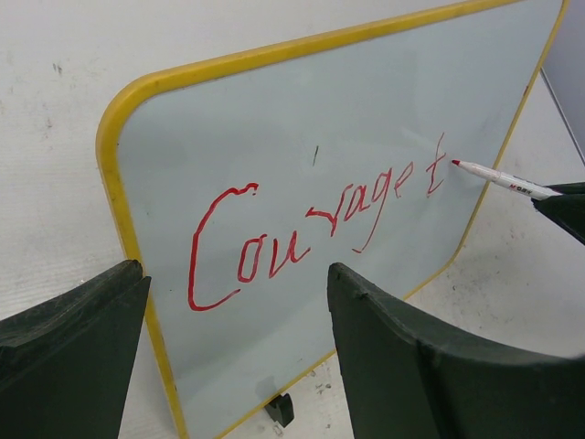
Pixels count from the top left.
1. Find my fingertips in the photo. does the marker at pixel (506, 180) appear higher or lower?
higher
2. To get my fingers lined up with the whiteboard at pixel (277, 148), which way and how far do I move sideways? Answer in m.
0.018 m to the right
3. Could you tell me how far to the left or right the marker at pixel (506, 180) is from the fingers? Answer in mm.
195 mm to the right
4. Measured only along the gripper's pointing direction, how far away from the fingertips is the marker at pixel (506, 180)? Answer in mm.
129 mm
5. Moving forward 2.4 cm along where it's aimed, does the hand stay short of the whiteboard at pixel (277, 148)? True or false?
true
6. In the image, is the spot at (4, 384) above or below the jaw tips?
below
